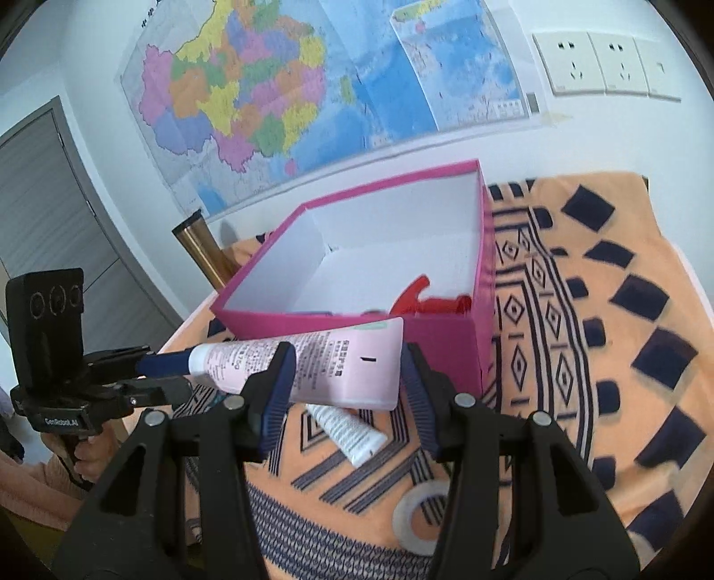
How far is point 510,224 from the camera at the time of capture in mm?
320

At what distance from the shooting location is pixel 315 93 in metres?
0.36

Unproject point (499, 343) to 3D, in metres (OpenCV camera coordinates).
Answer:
(0.142, 0.059, 0.223)

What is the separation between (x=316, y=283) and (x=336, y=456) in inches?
11.09

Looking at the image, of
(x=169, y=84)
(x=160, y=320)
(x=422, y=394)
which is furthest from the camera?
(x=160, y=320)

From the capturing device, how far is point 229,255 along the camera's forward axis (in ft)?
2.23

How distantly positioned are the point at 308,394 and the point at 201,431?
0.218 ft

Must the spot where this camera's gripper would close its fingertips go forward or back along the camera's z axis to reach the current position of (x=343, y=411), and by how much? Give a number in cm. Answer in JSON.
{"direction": "forward", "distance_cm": 10.0}

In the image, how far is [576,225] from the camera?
0.26 metres

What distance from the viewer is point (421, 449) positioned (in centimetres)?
18.1

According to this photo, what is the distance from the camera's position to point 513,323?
230 millimetres

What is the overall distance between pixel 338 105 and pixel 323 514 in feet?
1.63

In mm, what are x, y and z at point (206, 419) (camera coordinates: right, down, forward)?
(-42, 42, 67)

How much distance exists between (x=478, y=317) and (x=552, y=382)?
0.11m

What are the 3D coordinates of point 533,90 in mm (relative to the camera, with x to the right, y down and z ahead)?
(234, -239, 222)

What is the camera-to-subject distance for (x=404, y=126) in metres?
0.34

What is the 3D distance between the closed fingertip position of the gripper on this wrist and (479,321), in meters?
0.08

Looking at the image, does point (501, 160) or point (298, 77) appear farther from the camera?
point (298, 77)

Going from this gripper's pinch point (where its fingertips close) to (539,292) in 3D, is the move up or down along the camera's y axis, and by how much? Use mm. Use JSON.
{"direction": "up", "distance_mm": 23}

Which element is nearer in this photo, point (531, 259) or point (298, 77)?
point (531, 259)

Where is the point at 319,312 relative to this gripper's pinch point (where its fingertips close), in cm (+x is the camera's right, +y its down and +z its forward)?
(-4.0, 0.7, 25.2)

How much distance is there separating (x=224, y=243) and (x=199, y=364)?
0.66 metres

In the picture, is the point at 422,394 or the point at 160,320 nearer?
the point at 422,394

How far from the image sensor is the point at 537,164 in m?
0.28

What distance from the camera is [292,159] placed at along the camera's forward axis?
462mm

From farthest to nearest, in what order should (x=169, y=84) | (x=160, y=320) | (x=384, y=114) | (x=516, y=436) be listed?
(x=160, y=320) → (x=169, y=84) → (x=384, y=114) → (x=516, y=436)

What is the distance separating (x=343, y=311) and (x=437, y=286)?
12.4 centimetres
